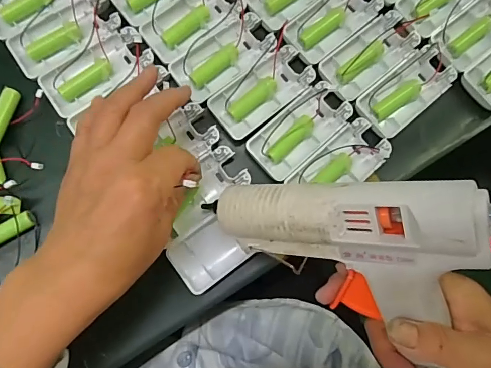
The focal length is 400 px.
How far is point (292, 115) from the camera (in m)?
0.342
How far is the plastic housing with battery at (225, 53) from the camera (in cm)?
35.7
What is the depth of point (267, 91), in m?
0.345
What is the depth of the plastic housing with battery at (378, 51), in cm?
36.0
